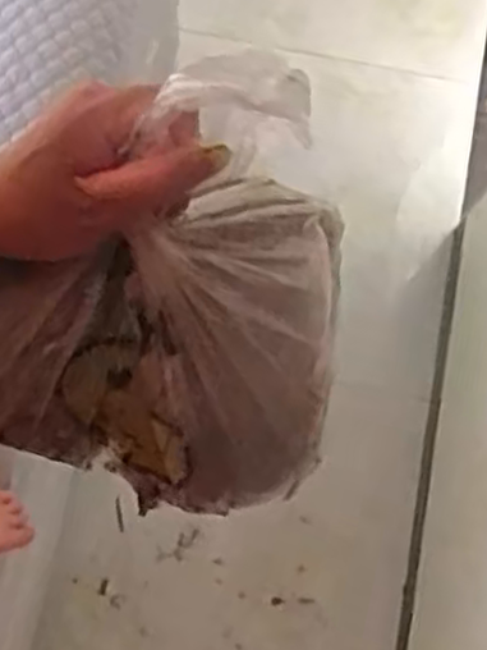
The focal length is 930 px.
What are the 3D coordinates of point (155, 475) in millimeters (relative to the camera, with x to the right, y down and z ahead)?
(-39, 67, 418)

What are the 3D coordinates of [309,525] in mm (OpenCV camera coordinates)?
(138, 421, 2021)

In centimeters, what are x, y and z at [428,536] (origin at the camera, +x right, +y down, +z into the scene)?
(34.4, 39.4, 180.7)

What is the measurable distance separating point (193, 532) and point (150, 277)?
5.715ft

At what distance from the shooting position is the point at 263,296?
39.2cm

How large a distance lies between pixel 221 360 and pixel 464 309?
152.5cm

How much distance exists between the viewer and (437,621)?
170.2cm

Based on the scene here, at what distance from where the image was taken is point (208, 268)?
1.276ft

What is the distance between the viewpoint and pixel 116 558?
80.55 inches

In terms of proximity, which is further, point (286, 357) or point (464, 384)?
point (464, 384)

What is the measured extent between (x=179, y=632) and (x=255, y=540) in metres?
0.248

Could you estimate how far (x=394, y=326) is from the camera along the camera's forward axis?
2.262 meters

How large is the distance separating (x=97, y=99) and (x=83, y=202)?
0.040 m

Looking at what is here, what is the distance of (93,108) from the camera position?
13.69 inches

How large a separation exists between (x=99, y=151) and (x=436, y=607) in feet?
4.996

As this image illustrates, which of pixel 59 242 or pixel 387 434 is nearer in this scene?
pixel 59 242

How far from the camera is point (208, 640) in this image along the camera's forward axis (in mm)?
1999

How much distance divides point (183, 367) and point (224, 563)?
171.6 centimetres

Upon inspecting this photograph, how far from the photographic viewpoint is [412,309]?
2.503 metres

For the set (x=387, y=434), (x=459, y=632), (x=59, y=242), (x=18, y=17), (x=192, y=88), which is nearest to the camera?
(x=192, y=88)

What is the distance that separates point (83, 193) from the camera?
1.173 ft

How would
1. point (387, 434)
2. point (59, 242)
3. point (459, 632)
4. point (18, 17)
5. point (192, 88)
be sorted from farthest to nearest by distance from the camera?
point (387, 434)
point (459, 632)
point (18, 17)
point (59, 242)
point (192, 88)

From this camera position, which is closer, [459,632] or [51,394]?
[51,394]
